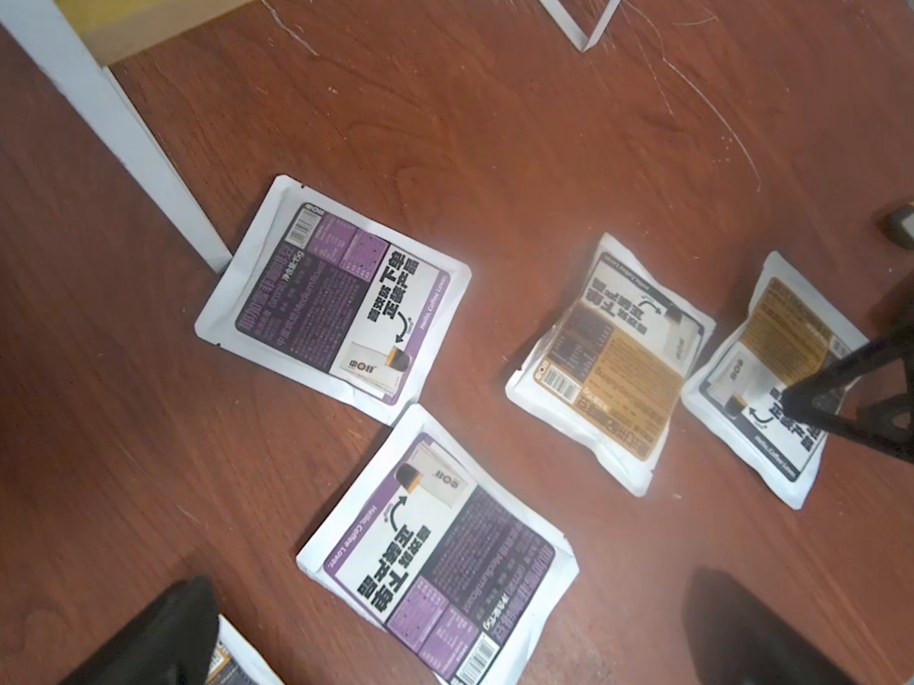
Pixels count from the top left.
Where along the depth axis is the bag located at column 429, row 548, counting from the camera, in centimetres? About 25.8 cm
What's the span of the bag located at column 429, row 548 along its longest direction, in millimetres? About 121 mm
